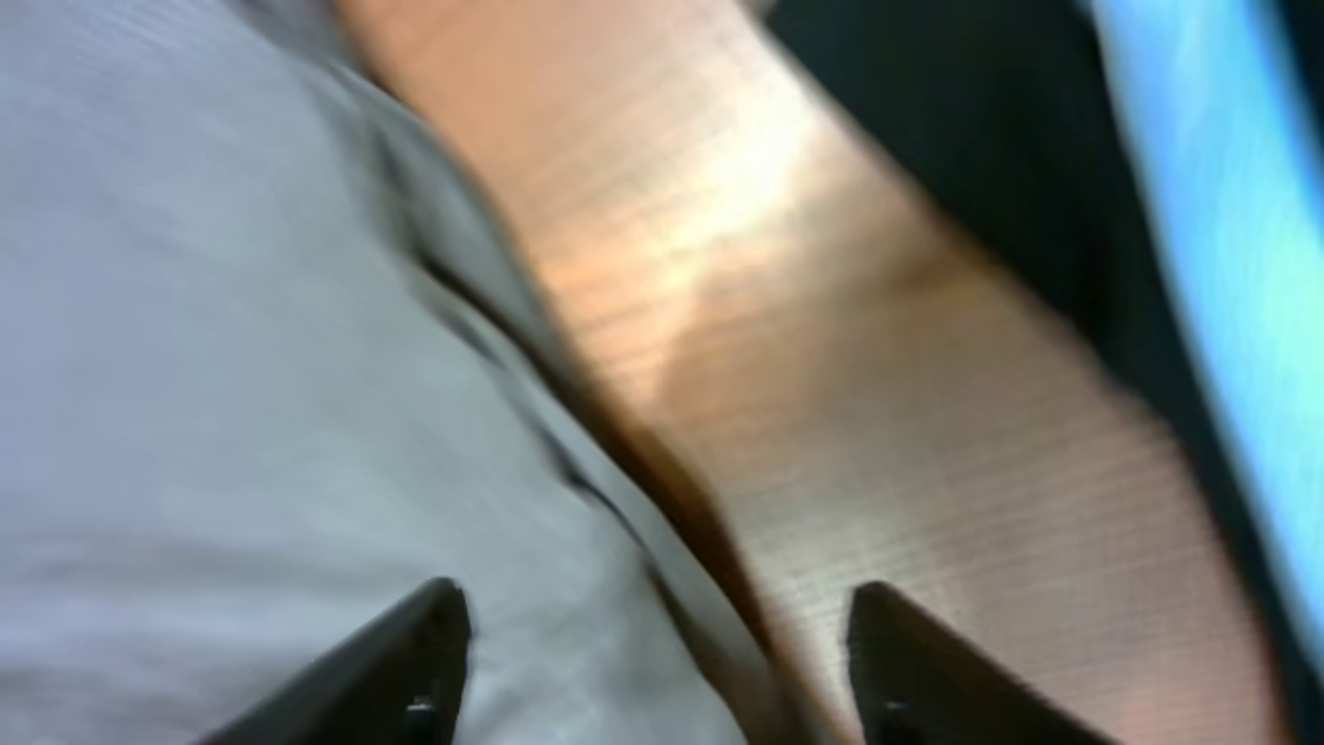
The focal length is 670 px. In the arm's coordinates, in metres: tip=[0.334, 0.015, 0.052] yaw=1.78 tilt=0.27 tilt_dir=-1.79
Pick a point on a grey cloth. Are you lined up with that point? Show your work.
Grey cloth: pixel (292, 443)
Going straight down, the gripper lands at: (723, 438)
Offset right in the picture ≈ -0.123 m
Offset up in the picture ≈ -0.018 m
Picture right, in the arm's axes = (cos(yaw), sin(yaw)) = (cos(1.78), sin(1.78)) = (-0.208, 0.978)
Picture up, in the arm's axes = (-sin(yaw), cos(yaw)) = (-0.978, -0.208)
Move = offset right × picture right + offset up × picture up = -0.123 × (-0.208, 0.978) + (-0.018) × (-0.978, -0.208) = (0.043, -0.117) m
Target = tip + move = (0.334, 0.015) + (0.043, -0.117) = (0.377, -0.102) m
Length of the move = √(0.043² + (-0.117)²) = 0.125 m
Lined up (within 0.02 m)? 0.125 ≥ 0.02, so no
